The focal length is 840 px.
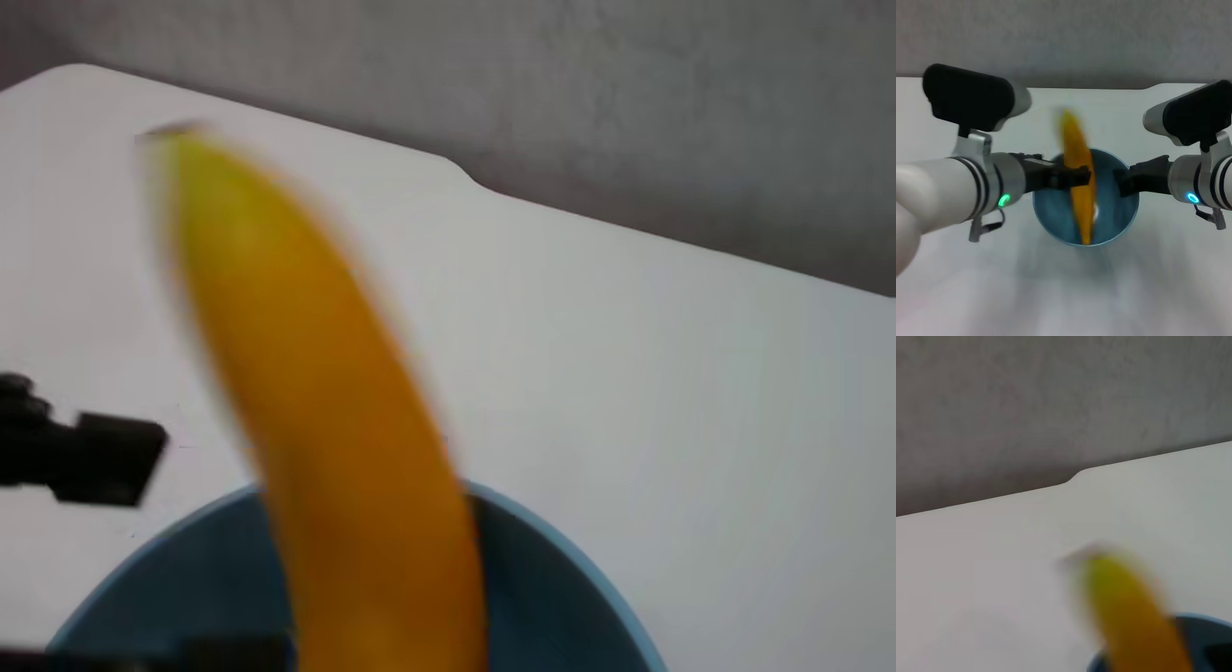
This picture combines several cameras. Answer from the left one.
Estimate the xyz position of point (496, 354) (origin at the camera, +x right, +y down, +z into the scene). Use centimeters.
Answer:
(2.0, 0.9, 43.0)

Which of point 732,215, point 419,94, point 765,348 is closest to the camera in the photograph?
point 765,348

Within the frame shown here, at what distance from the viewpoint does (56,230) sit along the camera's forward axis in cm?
54.3

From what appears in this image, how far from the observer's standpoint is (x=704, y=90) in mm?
469

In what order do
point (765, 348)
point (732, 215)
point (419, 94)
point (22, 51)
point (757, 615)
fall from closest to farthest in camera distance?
point (757, 615), point (765, 348), point (732, 215), point (419, 94), point (22, 51)

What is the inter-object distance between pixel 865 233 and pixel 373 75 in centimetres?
33.2

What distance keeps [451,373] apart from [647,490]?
0.373ft

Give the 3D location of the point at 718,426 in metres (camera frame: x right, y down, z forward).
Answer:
(0.118, 0.040, 0.385)

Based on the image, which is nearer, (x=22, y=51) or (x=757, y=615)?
(x=757, y=615)

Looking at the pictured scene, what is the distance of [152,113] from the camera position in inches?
26.52

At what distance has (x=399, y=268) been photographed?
1.620ft

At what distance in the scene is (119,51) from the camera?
0.723 metres

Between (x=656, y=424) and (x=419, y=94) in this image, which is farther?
(x=419, y=94)

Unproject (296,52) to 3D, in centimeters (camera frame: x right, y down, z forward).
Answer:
(-11.7, -20.7, 61.9)

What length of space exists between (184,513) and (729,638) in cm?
22.1

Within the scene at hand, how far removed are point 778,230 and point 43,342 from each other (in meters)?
0.413

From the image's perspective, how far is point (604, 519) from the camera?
348 mm

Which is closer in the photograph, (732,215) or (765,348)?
(765,348)

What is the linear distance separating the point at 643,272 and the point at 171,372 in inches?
10.22

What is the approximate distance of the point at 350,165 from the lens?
1.944 feet

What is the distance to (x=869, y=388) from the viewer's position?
40.0cm

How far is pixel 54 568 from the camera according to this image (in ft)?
1.118

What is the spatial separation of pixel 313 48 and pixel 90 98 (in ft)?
0.714
